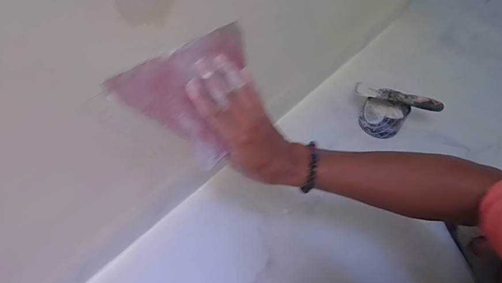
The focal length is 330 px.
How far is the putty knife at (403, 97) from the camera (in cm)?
83.5
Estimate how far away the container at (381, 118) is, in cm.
85.6
